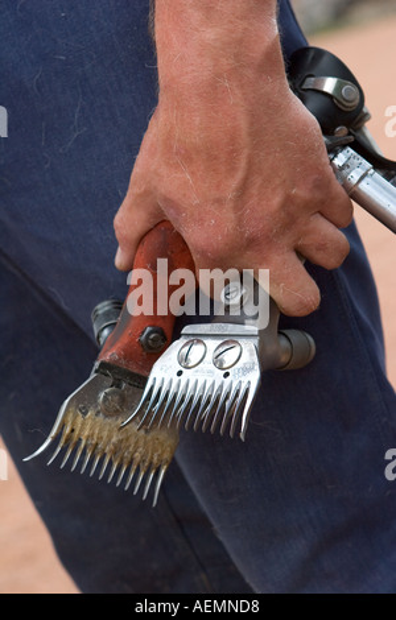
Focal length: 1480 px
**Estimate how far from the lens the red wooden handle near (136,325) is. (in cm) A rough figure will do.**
87

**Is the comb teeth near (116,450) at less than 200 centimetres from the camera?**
yes

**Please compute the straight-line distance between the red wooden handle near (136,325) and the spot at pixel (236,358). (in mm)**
82

